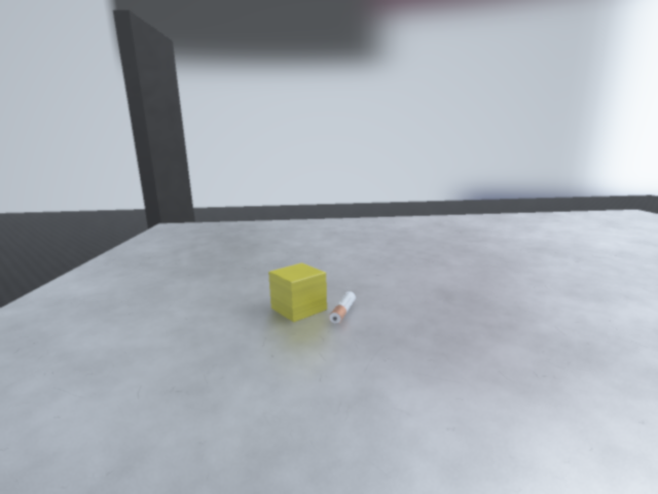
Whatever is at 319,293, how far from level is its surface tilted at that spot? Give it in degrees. 90
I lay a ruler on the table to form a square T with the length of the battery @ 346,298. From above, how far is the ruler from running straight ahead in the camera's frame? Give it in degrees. 71
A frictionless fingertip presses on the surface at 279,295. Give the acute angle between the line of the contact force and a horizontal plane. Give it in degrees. 0
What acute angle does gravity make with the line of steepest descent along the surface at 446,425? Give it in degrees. 90
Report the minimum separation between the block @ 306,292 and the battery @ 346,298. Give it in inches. 0.4
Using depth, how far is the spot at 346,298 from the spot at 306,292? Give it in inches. 1.5
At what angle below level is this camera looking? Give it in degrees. 16
